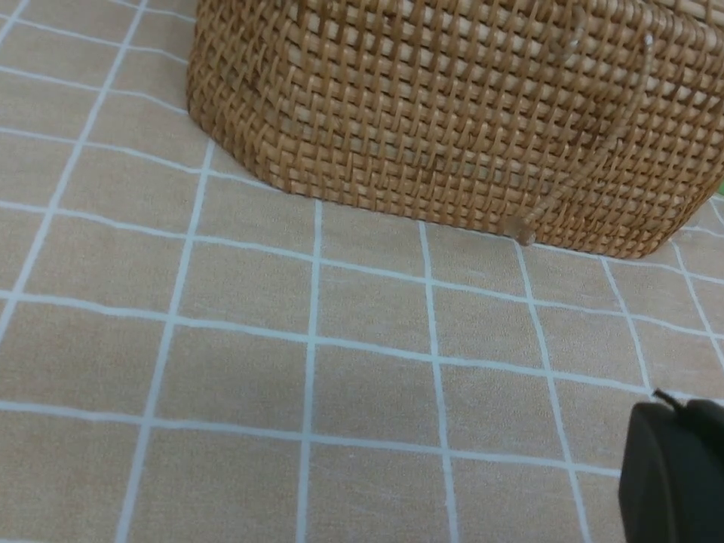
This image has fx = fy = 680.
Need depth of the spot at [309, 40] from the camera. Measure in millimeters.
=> 244 millimeters.
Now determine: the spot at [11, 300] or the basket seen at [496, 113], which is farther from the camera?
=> The basket seen at [496, 113].
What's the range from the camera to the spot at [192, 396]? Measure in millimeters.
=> 215 millimeters.
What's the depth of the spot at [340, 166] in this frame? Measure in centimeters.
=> 27.5 centimeters.
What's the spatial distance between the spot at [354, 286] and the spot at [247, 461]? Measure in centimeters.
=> 8.5 centimeters.
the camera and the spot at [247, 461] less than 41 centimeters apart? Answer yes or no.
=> Yes.
